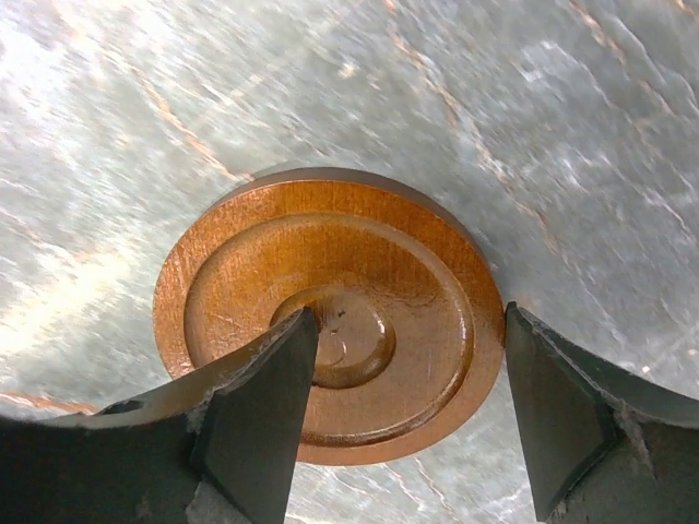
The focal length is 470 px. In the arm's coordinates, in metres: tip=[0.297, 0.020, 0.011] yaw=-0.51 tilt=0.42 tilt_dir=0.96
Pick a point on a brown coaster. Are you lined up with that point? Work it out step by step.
Brown coaster: at (328, 239)
Going straight down, the gripper lands at: (408, 315)
Error right in the image ≈ -0.024 m
Error up in the image ≈ 0.026 m
Image right, in the arm's axes = (cos(yaw), sin(yaw)) = (cos(-0.51), sin(-0.51)) = (0.873, -0.488)
Image up, in the arm's axes = (-sin(yaw), cos(yaw)) = (0.488, 0.873)
Move = error right * image right + error up * image up = -0.024 * (0.873, -0.488) + 0.026 * (0.488, 0.873) = (-0.008, 0.034) m
Goal = tip + move = (0.297, 0.020) + (-0.008, 0.034) = (0.289, 0.054) m
Distance to move = sqrt((-0.008)^2 + 0.034^2) = 0.035 m
Lined up (within 0.02 m)? 0.035 >= 0.02, so no
